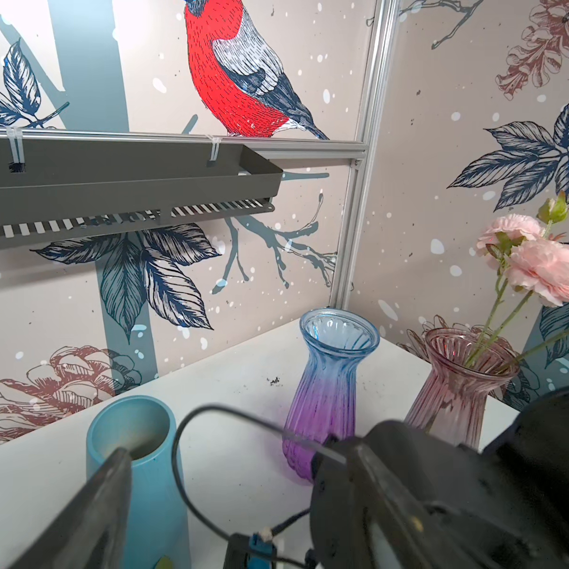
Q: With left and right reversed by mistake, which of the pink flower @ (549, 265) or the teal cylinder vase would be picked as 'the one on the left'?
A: the pink flower
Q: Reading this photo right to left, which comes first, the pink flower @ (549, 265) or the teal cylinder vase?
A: the pink flower
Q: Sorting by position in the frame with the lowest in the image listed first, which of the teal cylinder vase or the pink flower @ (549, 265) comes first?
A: the teal cylinder vase
